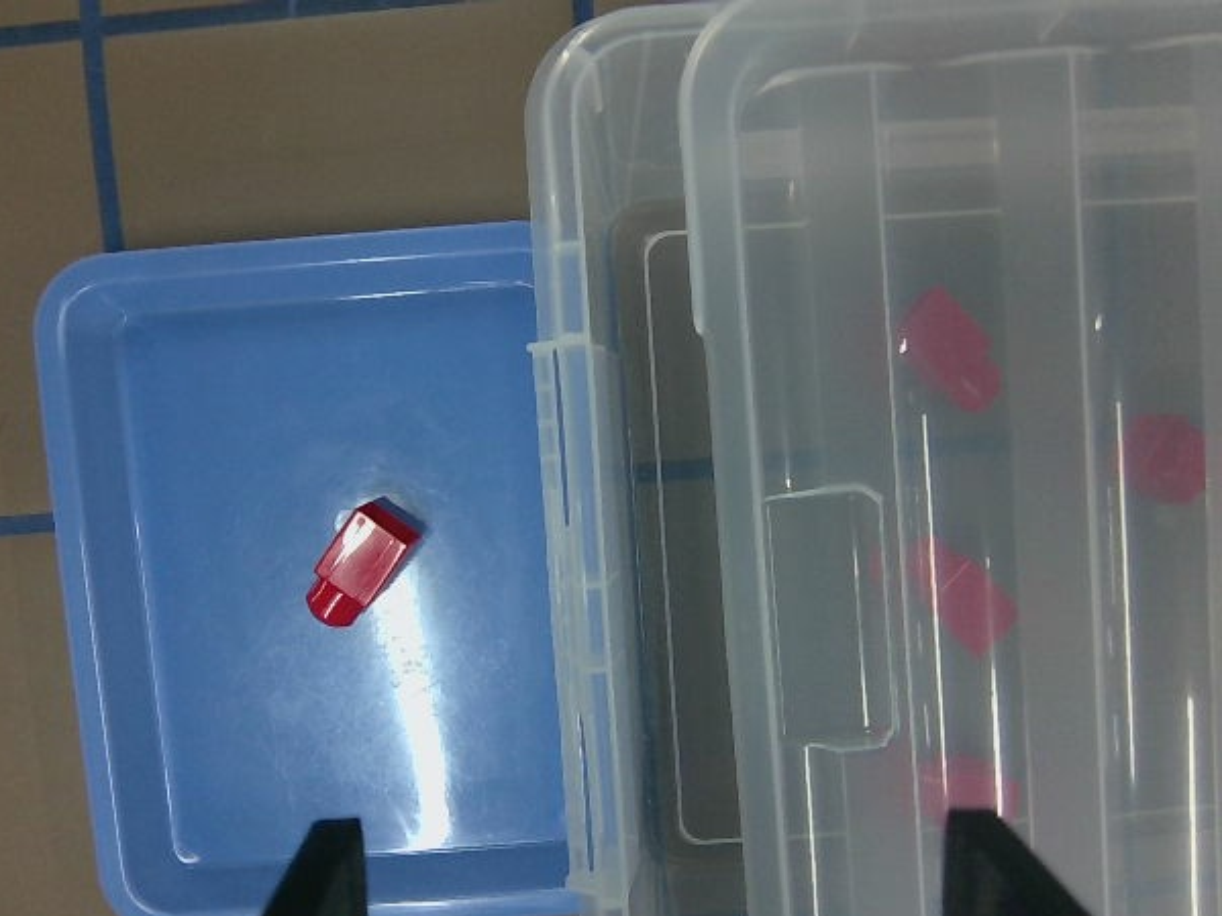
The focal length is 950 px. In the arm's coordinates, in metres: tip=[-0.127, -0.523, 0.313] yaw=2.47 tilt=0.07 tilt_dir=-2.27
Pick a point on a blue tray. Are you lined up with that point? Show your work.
Blue tray: at (239, 392)
Where the gripper would land: (616, 651)
Error right in the image ≈ -0.178 m
Error up in the image ≈ 0.099 m
Image right, in the arm's axes = (cos(yaw), sin(yaw)) = (cos(2.47), sin(2.47)) = (-0.783, 0.622)
Image up, in the arm's axes = (-sin(yaw), cos(yaw)) = (-0.622, -0.783)
Move = error right · image right + error up · image up = -0.178 · (-0.783, 0.622) + 0.099 · (-0.622, -0.783) = (0.078, -0.188) m
New position = tip + move = (-0.127, -0.523) + (0.078, -0.188) = (-0.049, -0.711) m
Length of the move = √(0.078² + (-0.188)²) = 0.204 m
Lined up (within 0.02 m)? 0.204 ≥ 0.02, so no
